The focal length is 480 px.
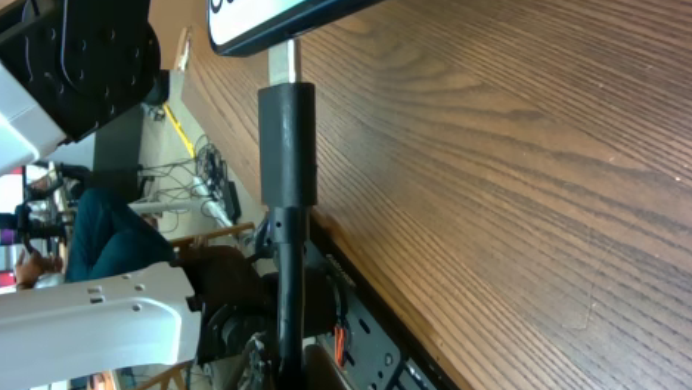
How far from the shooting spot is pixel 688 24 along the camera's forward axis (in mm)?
255

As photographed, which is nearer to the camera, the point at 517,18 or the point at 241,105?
the point at 517,18

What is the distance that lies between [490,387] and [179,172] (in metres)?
3.266

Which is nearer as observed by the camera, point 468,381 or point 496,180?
point 496,180

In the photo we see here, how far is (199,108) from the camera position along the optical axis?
2.640 ft

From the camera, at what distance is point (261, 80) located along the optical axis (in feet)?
2.032

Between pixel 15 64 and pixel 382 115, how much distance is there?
298mm

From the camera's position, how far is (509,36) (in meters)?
0.333

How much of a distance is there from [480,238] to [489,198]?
0.098 ft

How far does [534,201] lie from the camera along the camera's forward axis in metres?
0.323

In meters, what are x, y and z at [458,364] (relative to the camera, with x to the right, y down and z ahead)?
(0.084, 0.129, 0.376)

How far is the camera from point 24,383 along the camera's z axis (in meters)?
0.280

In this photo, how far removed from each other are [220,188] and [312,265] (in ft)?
8.228

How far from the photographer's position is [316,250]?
47.2 cm

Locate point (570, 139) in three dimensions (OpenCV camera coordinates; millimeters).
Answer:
(135, -34, 304)

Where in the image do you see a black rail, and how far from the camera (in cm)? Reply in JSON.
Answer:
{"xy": [422, 386], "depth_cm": 38.6}

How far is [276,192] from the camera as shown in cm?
8.9

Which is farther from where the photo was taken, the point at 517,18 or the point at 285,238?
the point at 517,18
